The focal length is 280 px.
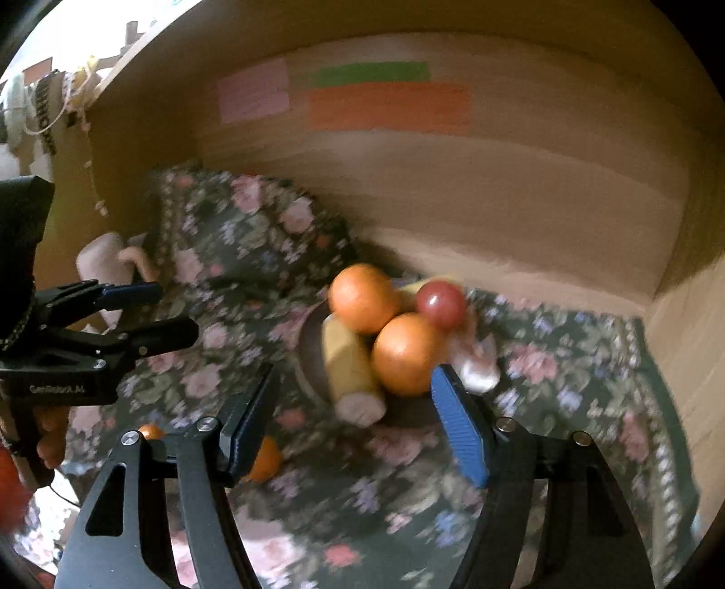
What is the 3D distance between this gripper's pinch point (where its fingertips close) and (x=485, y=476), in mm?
81

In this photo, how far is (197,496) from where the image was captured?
0.045 metres

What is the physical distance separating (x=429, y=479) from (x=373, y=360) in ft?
0.324

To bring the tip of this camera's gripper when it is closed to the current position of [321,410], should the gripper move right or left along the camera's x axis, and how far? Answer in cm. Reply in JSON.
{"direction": "left", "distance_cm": 2.8}

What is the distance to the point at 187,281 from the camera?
0.332 metres

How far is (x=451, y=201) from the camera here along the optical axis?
0.987 ft

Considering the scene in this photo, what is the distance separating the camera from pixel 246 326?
300 mm

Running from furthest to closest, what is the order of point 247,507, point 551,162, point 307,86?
point 307,86, point 551,162, point 247,507

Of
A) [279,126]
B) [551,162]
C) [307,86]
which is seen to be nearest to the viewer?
[551,162]

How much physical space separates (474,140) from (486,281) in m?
0.177

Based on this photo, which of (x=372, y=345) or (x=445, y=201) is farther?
(x=445, y=201)

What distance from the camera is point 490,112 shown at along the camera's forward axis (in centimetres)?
22.1

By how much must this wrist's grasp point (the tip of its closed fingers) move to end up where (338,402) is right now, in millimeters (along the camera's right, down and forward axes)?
(-12, 31, 50)

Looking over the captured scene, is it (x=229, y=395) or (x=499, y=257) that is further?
(x=499, y=257)

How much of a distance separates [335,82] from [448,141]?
0.157 meters

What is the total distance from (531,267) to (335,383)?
27.7 centimetres

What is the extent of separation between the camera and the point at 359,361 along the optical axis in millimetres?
200

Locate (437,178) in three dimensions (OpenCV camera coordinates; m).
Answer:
(0.098, -0.144, 0.292)

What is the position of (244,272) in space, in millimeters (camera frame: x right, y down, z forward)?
(-135, -37, 322)

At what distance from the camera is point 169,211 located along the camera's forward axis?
29.7cm

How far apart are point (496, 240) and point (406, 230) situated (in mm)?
116

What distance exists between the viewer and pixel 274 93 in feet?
0.974

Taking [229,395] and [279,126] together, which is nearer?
[229,395]

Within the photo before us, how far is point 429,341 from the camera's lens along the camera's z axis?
0.189 m

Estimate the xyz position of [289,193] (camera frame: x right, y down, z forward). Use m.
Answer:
(-0.075, -0.126, 0.301)

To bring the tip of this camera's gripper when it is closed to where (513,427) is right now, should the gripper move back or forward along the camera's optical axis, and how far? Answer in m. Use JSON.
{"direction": "back", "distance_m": 0.060}

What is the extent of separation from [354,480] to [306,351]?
4.89 inches
